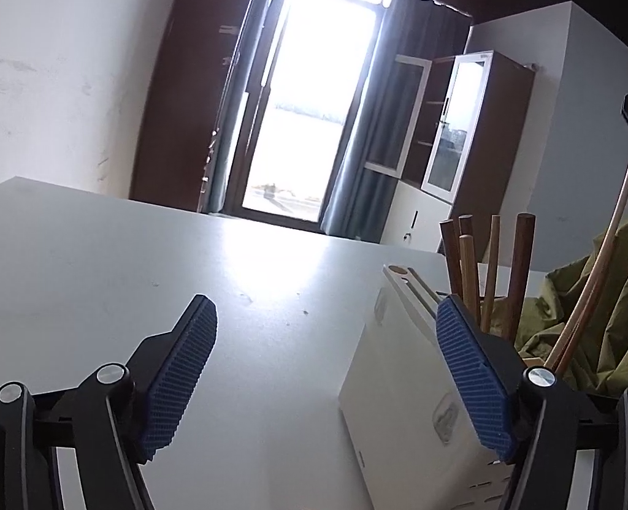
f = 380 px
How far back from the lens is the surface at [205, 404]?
1.1 ft
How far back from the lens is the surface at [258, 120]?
10.0 ft
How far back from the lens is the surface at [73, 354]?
1.1 ft
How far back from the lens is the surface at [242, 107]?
9.7 ft
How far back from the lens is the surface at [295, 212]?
11.6 ft
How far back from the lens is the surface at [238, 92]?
9.3 ft
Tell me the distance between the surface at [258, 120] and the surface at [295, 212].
3.0 ft
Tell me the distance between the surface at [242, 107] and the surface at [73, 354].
9.8 ft
